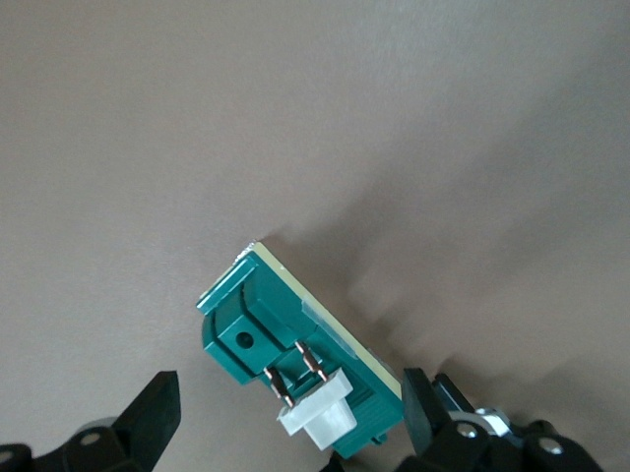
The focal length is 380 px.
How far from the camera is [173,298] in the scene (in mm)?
232

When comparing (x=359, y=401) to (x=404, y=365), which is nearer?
(x=359, y=401)

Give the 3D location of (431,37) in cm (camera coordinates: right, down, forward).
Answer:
(5.5, -9.6, 18.1)

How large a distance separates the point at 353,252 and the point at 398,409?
85 millimetres

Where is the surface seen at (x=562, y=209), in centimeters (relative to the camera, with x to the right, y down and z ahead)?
(12.3, -1.4, 19.0)

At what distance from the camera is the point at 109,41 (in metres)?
0.20

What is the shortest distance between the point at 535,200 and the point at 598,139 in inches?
1.53

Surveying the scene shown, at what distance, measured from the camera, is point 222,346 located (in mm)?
181

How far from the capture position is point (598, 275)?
0.20 meters

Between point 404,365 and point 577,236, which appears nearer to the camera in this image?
point 577,236

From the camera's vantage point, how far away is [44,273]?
241 mm

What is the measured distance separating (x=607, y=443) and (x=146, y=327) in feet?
0.92

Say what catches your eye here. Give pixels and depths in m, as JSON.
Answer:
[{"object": "switch", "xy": [259, 325], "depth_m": 0.177}, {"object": "lever", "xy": [290, 418], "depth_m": 0.180}]

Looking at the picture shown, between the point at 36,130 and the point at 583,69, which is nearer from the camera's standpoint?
the point at 583,69

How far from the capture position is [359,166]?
0.653 feet

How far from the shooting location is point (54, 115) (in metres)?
0.22

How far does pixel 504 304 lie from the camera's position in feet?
0.67

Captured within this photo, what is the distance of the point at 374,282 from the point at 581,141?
123 millimetres
